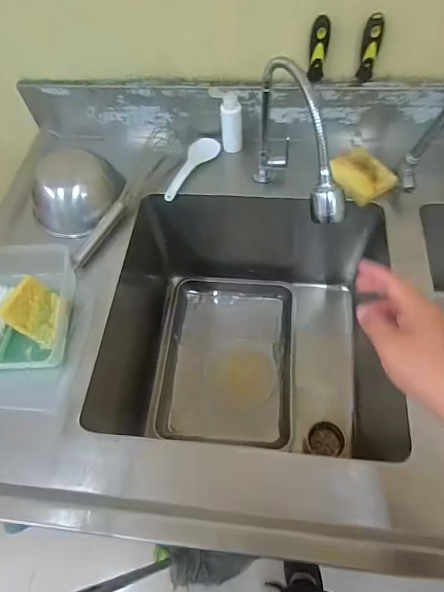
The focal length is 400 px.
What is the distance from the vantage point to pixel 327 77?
0.721 m

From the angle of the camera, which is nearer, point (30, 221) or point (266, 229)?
point (30, 221)

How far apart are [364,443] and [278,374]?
0.719 feet

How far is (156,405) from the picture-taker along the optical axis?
0.825 meters

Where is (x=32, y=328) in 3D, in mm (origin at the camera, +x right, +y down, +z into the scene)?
(-294, 50, 621)

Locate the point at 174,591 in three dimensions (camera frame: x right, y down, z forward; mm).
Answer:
(-133, 826, 1121)

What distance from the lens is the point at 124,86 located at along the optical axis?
0.766 meters

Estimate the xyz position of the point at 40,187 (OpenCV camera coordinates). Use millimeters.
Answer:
(-321, -191, 707)

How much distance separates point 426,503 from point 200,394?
48.0 cm

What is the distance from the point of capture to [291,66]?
0.535 m

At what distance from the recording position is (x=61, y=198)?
28.58 inches

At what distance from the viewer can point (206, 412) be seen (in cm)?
84.0

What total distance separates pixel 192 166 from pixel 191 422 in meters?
0.522

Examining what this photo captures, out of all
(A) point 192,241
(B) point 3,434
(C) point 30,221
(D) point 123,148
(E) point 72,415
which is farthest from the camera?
(A) point 192,241

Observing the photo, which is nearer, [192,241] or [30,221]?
[30,221]

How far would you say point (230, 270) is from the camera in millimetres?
1024

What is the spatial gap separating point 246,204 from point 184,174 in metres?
0.240

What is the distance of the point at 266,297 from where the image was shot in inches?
37.93

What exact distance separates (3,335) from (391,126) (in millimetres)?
784

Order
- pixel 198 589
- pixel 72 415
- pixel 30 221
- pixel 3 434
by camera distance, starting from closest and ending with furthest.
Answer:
pixel 72 415
pixel 3 434
pixel 30 221
pixel 198 589

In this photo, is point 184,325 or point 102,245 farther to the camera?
point 184,325

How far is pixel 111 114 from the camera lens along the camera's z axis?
2.702 ft

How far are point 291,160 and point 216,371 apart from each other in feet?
1.536
